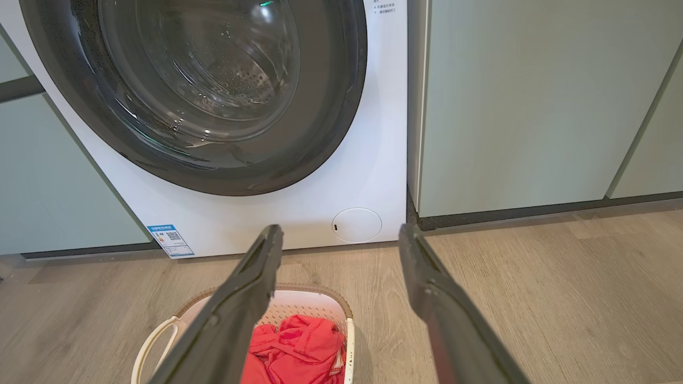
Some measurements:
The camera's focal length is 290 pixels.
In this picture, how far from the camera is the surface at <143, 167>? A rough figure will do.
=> roughly 0.52 m
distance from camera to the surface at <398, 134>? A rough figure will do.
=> roughly 0.52 m
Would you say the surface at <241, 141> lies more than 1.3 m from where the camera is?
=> no
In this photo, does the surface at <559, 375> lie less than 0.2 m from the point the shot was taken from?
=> no
